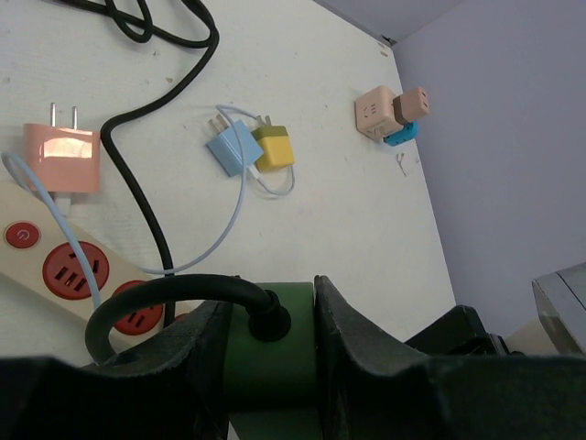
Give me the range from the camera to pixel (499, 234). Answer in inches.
~26.9in.
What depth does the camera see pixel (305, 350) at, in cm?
~10.5cm.
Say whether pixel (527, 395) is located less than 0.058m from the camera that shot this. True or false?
True.
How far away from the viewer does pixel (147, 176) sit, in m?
~0.299m.
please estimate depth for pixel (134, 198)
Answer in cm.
~28.6cm.
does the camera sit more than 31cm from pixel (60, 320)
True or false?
False.
